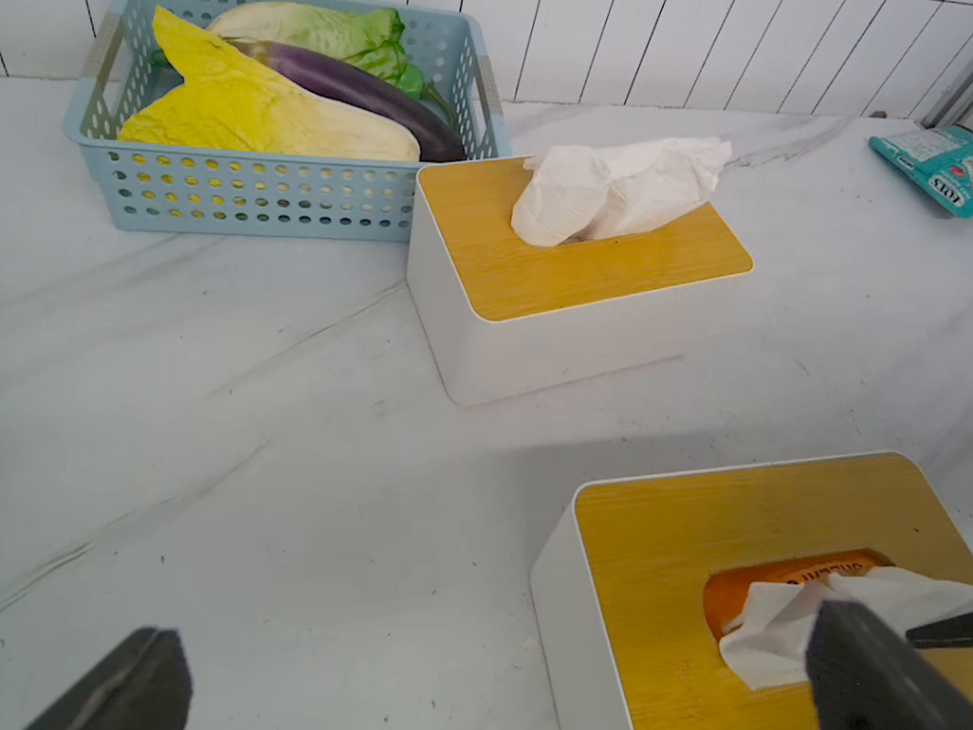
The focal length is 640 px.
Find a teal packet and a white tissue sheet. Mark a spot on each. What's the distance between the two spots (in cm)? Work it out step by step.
Teal packet: at (963, 172), depth ≈ 68.4 cm
White tissue sheet: at (603, 191), depth ≈ 37.6 cm
Gap in the image plane ≈ 45.7 cm
Depth gap = 68.4 - 37.6 = 30.8 cm
Total distance = sqrt(gap in the image plane^2 + depth gap^2) = sqrt(45.7^2 + 30.8^2) = 55.1 cm
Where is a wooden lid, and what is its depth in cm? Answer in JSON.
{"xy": [521, 278], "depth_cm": 38.2}
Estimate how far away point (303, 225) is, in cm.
47.8
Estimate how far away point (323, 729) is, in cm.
30.6
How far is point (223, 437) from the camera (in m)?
0.383
